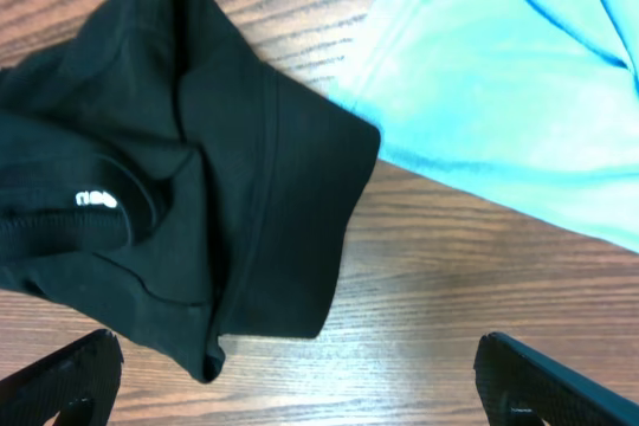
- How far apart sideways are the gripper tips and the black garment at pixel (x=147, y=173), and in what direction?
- Left 3.2 in
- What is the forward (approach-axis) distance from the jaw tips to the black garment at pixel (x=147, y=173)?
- Roughly 4.7 in
